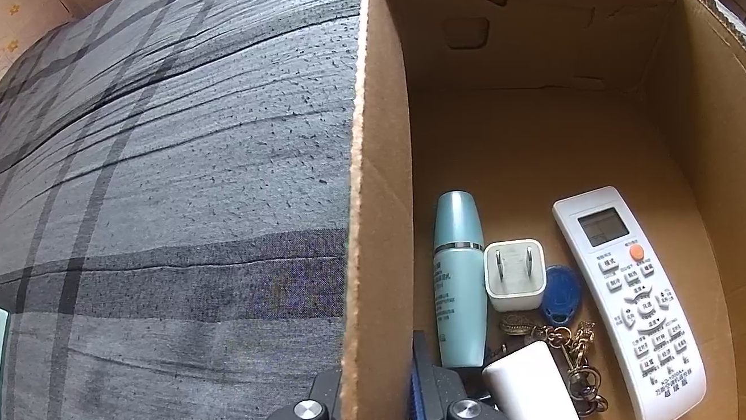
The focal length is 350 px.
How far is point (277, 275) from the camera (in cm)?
19.8
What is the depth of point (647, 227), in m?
0.173
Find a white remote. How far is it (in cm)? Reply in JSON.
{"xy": [628, 307], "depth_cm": 13.8}
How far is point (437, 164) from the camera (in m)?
0.211
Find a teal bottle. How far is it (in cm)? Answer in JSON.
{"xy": [460, 279], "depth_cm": 15.7}
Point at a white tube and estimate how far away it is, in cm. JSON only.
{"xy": [532, 394], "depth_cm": 11.8}
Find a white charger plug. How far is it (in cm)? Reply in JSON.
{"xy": [514, 273], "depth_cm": 15.0}
